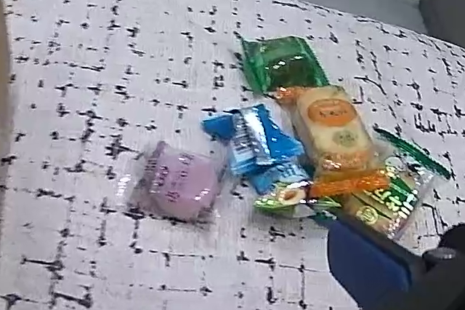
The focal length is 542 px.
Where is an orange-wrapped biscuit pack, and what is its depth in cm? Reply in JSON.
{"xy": [336, 133], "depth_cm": 31.8}
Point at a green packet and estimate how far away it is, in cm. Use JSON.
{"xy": [281, 60], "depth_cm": 37.8}
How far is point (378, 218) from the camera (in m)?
0.304
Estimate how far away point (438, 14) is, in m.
1.373
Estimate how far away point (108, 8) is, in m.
0.423
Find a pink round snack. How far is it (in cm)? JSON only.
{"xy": [179, 184], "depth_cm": 30.5}
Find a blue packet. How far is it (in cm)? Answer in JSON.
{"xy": [252, 144], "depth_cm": 32.0}
